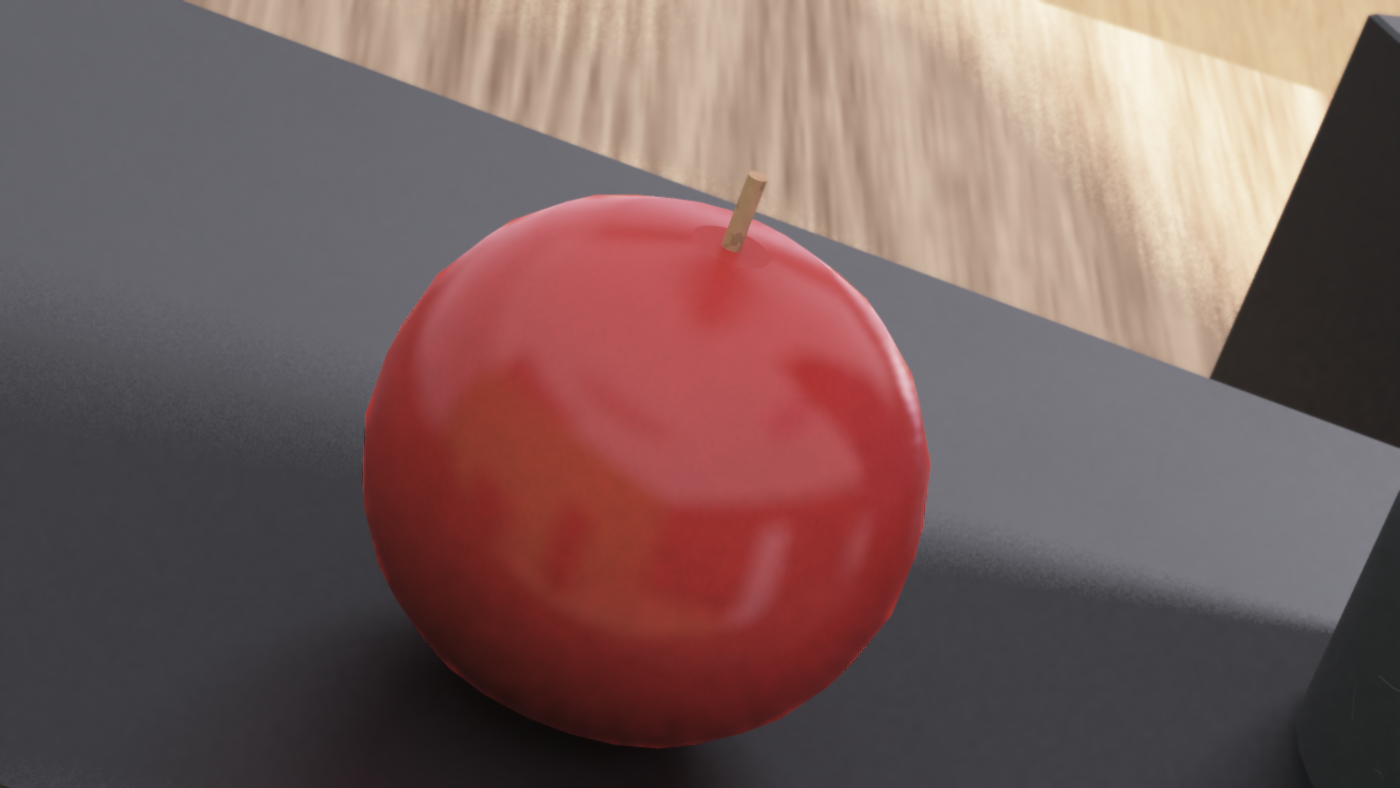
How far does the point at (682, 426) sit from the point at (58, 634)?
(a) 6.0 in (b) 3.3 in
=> (b)
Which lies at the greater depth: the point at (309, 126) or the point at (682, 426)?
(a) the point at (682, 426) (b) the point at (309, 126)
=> (b)
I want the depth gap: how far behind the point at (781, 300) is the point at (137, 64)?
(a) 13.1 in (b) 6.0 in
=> (b)
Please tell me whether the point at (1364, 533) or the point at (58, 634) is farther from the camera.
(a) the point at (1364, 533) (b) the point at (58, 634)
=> (a)
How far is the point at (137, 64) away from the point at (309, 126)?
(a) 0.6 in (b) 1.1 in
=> (b)
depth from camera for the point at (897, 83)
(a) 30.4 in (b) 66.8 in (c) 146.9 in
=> (b)
